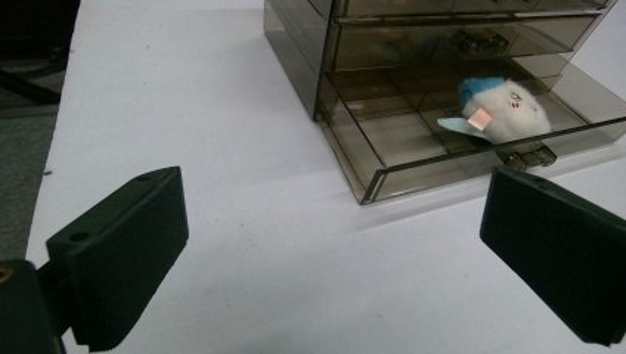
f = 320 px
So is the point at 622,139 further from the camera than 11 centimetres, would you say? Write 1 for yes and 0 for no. 1
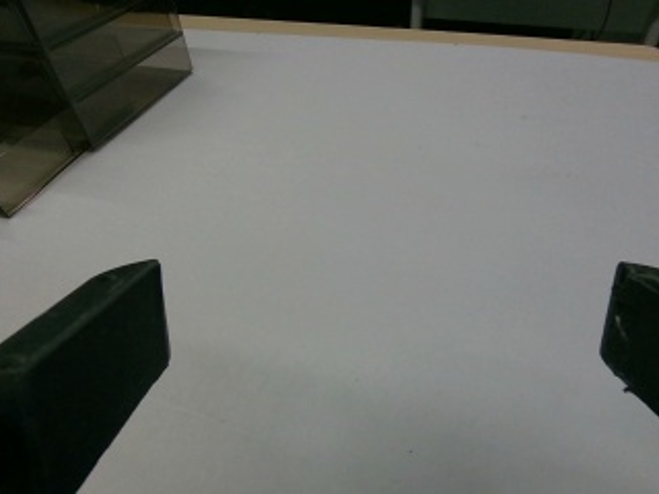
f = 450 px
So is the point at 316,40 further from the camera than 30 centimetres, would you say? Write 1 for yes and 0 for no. 1
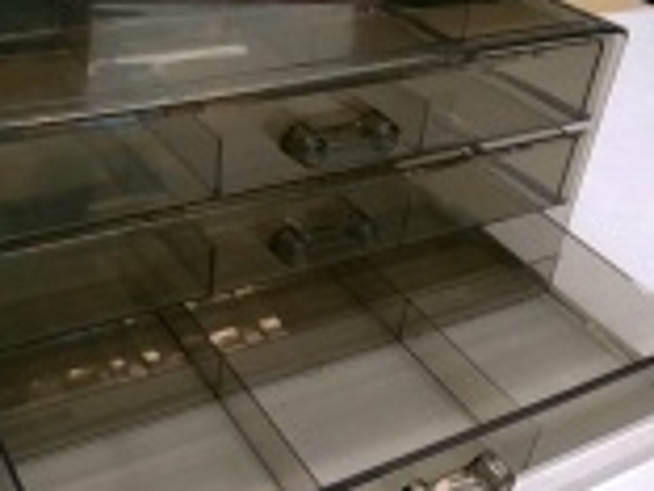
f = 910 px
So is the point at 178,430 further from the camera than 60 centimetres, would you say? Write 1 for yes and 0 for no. 0
